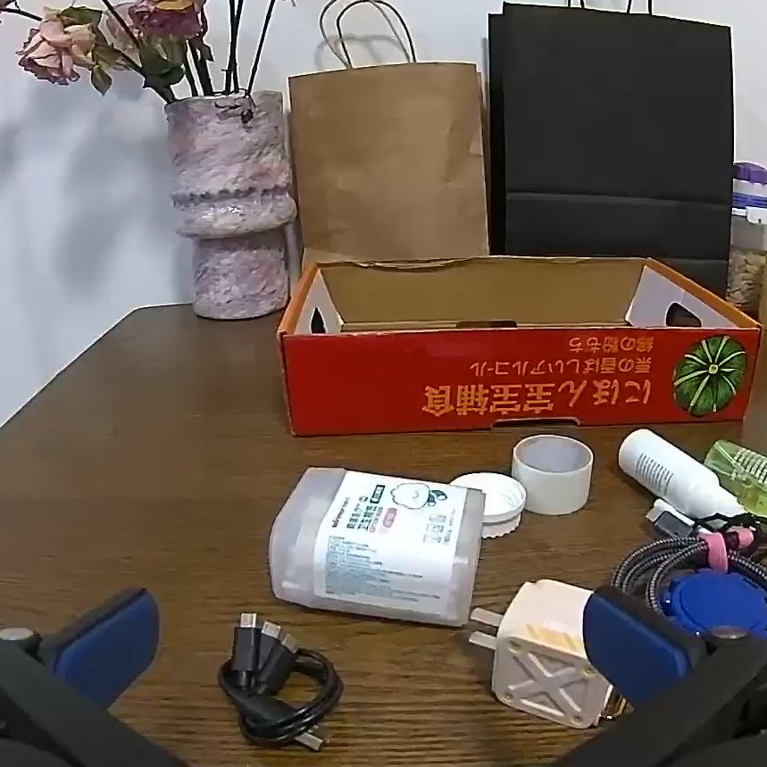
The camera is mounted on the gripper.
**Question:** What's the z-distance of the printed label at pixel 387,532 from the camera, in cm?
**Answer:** 26.6

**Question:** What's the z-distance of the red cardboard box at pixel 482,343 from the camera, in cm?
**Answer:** 40.8

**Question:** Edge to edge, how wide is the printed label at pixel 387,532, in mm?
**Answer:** 56

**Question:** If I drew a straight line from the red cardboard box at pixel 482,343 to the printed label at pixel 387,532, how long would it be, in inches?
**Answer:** 7.1

